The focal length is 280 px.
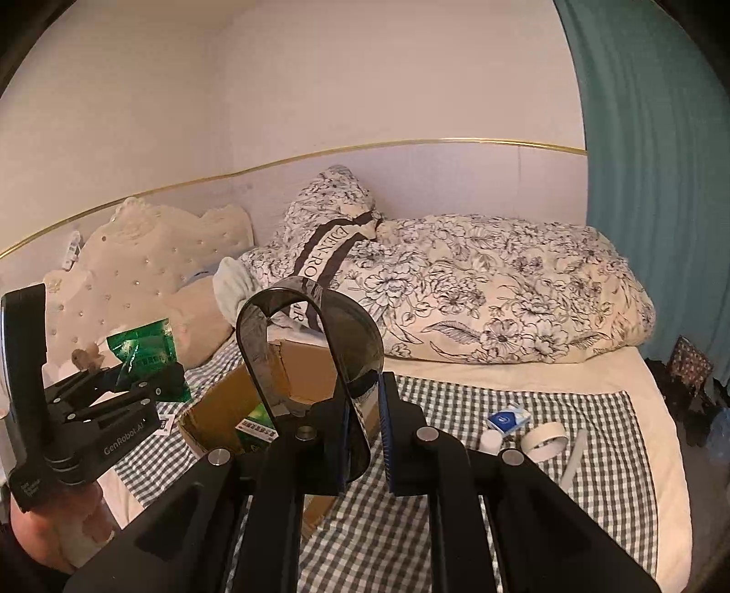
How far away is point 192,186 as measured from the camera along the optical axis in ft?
4.56

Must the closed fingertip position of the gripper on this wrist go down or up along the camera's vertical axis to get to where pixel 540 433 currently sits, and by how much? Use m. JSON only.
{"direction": "down", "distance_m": 0.158}

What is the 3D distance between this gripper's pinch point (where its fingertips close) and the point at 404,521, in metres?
0.33

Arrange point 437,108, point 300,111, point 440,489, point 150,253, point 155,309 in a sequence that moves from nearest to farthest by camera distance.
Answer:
point 440,489
point 155,309
point 437,108
point 150,253
point 300,111

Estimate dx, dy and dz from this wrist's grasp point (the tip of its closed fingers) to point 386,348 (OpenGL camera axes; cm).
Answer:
(5.0, -6.2, -53.2)

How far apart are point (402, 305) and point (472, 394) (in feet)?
0.85

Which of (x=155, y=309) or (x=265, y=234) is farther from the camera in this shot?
(x=265, y=234)

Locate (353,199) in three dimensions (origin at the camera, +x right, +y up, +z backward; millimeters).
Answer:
(-39, 393, -983)

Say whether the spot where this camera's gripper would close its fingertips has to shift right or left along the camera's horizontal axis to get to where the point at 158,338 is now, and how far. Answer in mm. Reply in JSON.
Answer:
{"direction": "left", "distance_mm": 178}

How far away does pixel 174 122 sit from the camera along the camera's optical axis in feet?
3.77

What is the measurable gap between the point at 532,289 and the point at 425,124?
36.40 inches

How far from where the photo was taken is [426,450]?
7.1 cm

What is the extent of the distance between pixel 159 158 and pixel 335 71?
110.7cm

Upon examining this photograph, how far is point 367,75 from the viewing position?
1.06 metres

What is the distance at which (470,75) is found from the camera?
0.87 metres

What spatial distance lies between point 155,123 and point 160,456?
1.73 meters

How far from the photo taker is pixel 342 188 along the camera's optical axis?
1032mm

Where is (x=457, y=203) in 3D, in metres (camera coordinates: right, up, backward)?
(0.425, 0.473, -1.180)

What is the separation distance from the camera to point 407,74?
988 millimetres

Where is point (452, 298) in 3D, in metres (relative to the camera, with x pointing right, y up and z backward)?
(0.205, 0.019, -0.632)

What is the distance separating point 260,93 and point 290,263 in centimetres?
142.7

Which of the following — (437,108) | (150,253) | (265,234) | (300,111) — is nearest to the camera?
(437,108)

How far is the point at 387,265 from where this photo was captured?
0.71 m

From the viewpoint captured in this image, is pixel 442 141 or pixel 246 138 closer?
pixel 442 141

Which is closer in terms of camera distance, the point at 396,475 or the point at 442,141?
the point at 396,475

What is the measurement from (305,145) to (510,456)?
5.430 ft

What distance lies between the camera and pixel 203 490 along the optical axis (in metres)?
0.05
